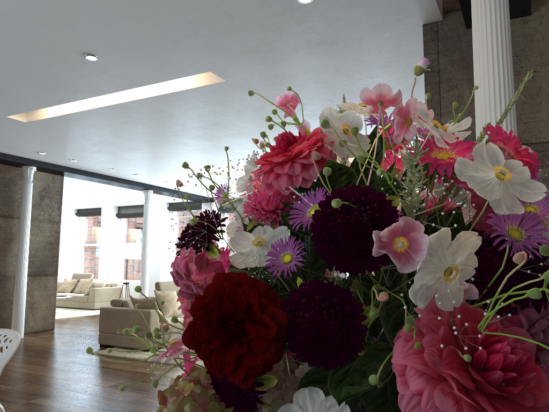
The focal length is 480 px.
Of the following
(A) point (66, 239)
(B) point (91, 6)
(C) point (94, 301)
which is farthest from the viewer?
(A) point (66, 239)

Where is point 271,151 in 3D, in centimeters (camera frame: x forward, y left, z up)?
(54, 0, 6)

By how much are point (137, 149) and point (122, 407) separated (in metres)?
4.24

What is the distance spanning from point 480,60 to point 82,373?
5228 millimetres

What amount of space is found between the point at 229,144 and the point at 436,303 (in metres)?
6.77

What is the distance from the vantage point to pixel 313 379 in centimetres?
45

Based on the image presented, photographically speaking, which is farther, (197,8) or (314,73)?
(314,73)

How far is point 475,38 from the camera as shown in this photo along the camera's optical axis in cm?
212

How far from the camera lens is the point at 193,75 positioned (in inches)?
188

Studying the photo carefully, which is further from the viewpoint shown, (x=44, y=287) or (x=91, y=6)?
(x=44, y=287)

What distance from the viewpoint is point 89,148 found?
731 cm

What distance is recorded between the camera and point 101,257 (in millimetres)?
14537

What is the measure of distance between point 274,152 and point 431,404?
28cm

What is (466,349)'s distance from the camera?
341mm

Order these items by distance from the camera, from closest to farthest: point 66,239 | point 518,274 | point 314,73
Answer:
1. point 518,274
2. point 314,73
3. point 66,239

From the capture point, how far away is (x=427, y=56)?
3432 mm

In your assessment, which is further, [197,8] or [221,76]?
[221,76]

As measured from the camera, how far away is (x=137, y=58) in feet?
13.4

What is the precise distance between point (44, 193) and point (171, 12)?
6572 millimetres

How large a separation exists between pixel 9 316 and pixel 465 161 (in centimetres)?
917

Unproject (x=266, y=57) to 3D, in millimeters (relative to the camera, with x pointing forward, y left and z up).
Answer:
(4049, 66, 1263)

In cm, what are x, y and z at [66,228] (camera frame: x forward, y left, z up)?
(1543, 676, -74)

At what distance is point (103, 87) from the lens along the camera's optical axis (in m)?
4.77
